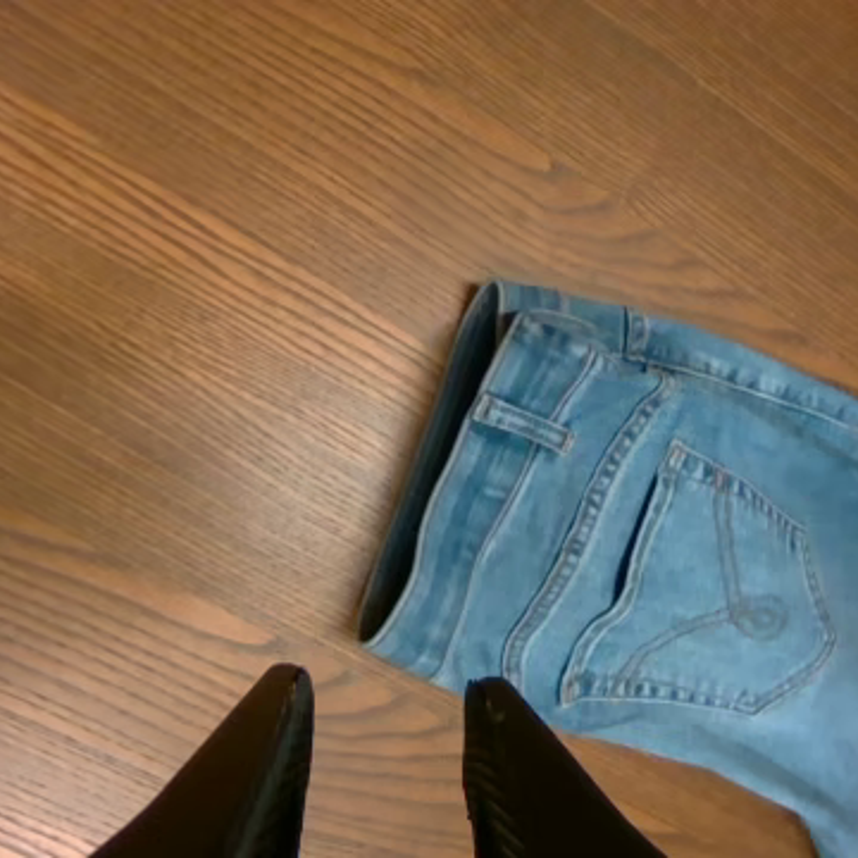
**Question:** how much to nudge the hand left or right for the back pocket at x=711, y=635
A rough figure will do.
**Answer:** right 18 cm

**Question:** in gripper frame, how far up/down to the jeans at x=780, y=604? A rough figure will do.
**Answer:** down 21 cm

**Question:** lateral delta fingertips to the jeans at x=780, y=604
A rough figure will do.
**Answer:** right 22 cm

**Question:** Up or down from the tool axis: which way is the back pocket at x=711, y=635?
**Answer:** down

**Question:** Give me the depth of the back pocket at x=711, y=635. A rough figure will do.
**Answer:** 43 cm

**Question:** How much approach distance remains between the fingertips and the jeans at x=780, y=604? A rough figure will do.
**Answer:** 28 cm

